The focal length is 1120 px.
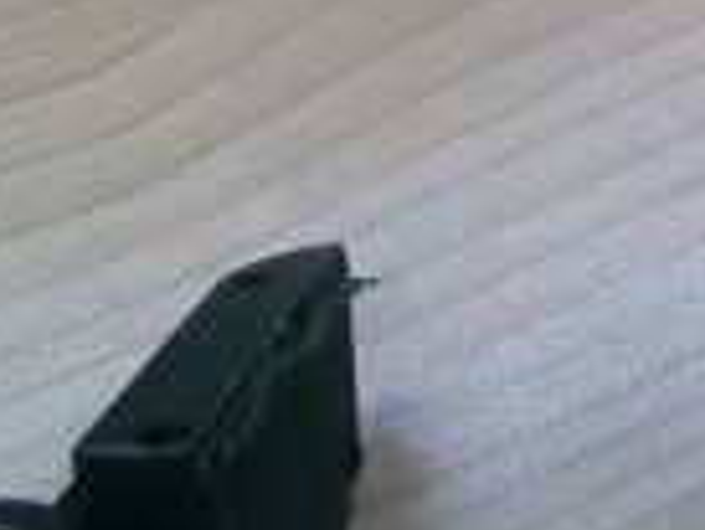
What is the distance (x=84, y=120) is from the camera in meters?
0.138

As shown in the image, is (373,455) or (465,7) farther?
(465,7)

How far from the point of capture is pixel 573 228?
120 mm

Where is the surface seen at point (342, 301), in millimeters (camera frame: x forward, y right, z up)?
(92, 0, -3)

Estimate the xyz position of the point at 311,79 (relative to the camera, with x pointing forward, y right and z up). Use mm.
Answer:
(136, -4, 22)

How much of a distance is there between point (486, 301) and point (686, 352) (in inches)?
0.85

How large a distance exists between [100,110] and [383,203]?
3.7 centimetres

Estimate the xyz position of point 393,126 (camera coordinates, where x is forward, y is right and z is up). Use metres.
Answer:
(0.131, 0.005, 0.016)

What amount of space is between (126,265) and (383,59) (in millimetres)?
38

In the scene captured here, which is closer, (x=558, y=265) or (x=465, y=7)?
(x=558, y=265)

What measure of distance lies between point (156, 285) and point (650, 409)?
0.054 metres

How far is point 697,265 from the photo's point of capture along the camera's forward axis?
115 millimetres

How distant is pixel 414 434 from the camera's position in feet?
0.367

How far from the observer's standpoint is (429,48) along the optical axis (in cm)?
13.6

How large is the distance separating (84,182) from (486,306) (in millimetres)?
48

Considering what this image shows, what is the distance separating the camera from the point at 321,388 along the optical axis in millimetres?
87

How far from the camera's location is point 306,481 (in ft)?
0.275

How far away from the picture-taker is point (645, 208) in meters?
0.120

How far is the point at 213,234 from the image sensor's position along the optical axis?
0.418 ft
